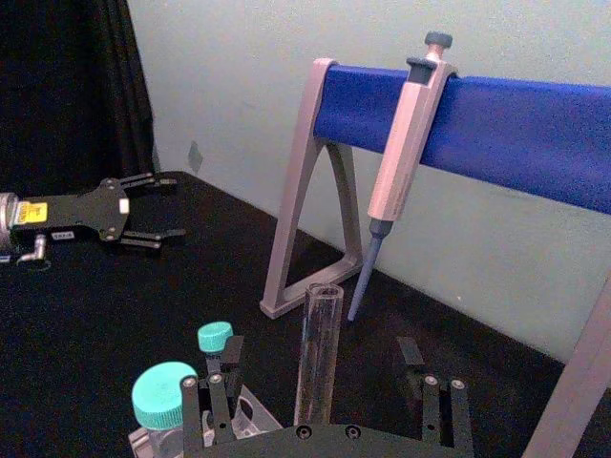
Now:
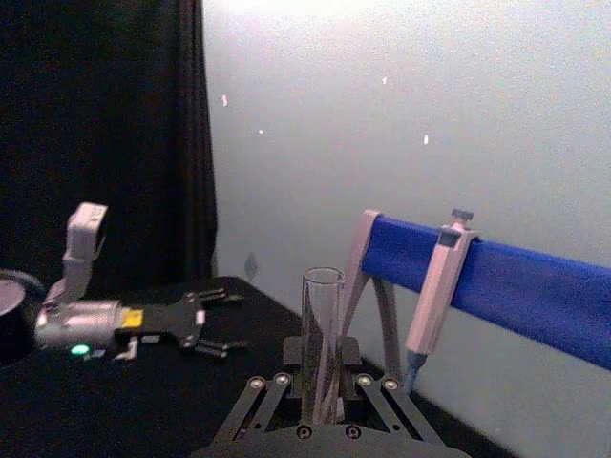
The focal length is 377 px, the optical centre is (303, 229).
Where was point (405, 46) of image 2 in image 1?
out of view
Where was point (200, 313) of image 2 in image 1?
[124, 202]
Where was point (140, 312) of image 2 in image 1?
[44, 205]
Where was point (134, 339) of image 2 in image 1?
[40, 237]
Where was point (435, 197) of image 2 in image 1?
[401, 44]
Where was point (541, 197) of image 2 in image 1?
[533, 24]
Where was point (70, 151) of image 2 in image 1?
out of view
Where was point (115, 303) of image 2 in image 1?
[6, 197]
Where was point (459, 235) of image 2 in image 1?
[434, 67]
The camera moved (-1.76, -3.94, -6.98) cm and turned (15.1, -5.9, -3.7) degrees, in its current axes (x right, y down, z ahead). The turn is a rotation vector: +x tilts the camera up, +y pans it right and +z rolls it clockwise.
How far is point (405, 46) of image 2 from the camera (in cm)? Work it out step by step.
In image 1: out of view, so can't triangulate
Depth by eye ≈ 50.0 cm
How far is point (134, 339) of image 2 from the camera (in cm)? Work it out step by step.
In image 1: (40, 237)
Lens distortion: small
With the camera's turn undone = (40, 237) rotated by (-15.1, 5.9, 3.7) degrees = (83, 320)
Disparity in x = 83 − 134 = -51 px
Pixels from centre = 83 − 303 = -220 px
Depth = (focal length × move right − pixels from centre × move ahead) / disparity = (377 × (-1.76) − (-220) × (-6.98)) / (-51) = (-663.52 − 1535.6) / (-51) = -2199.12 / (-51) = 43.1 cm
